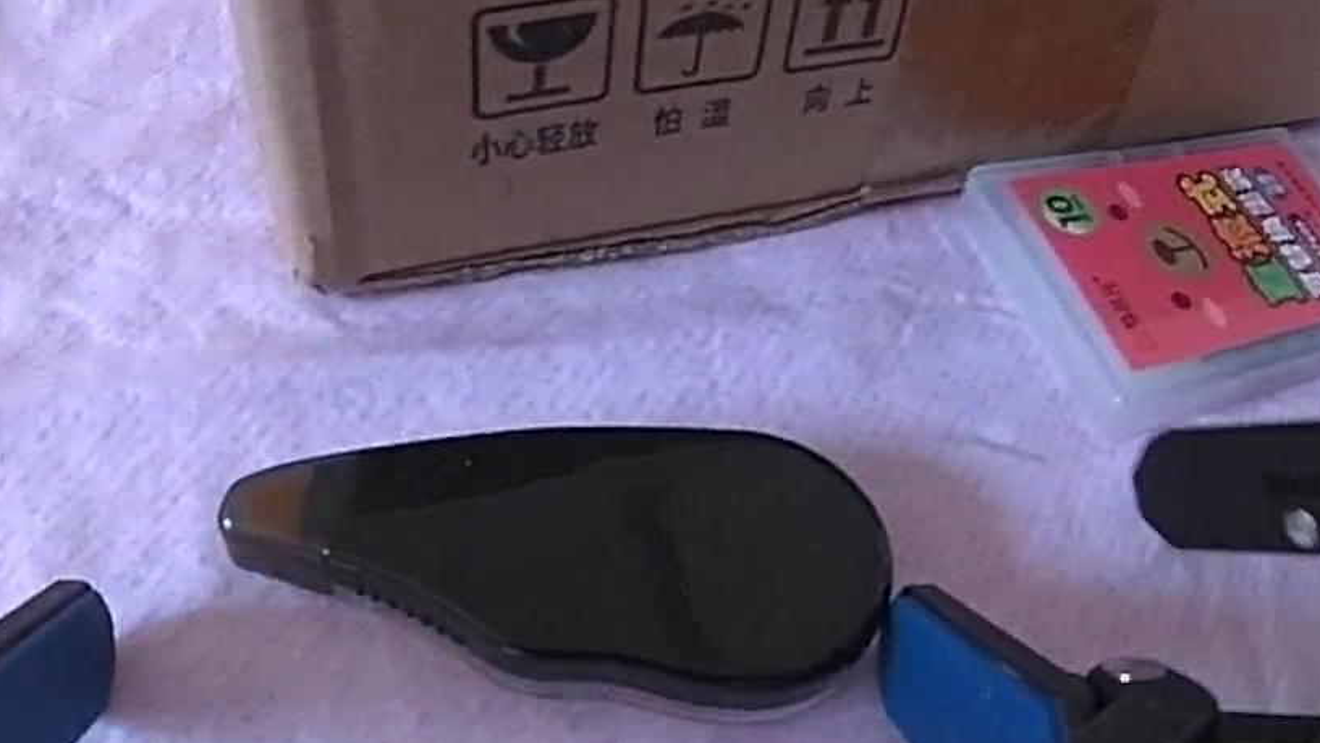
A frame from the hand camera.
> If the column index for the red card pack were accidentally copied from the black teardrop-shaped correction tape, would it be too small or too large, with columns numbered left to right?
Too small
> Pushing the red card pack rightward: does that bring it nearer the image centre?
No
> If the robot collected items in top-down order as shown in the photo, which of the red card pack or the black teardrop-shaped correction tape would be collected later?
The black teardrop-shaped correction tape
